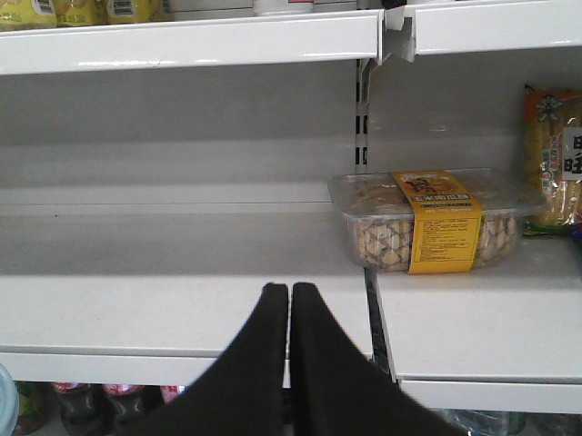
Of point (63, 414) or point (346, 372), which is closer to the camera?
point (346, 372)

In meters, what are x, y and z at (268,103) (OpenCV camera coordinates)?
(-0.036, -0.158, 0.689)

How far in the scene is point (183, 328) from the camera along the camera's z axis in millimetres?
478

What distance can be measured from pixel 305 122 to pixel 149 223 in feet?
1.01

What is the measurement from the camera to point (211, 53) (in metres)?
0.33

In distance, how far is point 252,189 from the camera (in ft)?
2.44

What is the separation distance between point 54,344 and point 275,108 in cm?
42.9

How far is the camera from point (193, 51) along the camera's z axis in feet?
1.07

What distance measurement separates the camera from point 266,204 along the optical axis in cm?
74.9

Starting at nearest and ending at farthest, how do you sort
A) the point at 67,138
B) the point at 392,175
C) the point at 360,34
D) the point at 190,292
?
the point at 360,34, the point at 190,292, the point at 392,175, the point at 67,138

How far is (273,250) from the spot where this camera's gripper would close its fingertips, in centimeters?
51.3

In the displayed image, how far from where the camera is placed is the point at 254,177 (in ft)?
2.42

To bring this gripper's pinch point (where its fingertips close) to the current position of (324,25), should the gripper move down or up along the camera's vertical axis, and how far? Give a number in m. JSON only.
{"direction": "up", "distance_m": 0.155}

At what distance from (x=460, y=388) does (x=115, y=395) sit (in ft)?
1.48

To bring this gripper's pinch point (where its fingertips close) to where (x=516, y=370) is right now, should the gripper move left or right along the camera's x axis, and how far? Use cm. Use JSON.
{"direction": "right", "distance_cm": 19.4}

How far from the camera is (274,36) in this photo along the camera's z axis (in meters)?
0.32

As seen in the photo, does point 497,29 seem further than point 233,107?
No

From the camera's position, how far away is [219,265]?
600 mm

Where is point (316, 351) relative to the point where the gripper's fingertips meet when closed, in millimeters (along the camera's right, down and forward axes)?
(4, -3, -37)

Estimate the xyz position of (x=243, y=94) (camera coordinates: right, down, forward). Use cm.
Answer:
(-7.5, -17.0, 68.9)

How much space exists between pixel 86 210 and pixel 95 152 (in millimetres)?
110

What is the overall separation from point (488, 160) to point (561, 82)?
0.14 metres

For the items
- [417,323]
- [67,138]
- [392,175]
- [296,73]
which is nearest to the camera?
[417,323]

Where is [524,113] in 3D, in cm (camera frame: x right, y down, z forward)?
(32.3, -13.0, 63.2)

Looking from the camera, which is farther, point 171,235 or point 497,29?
point 171,235

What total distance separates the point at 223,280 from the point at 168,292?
67 mm

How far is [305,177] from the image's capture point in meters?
0.73
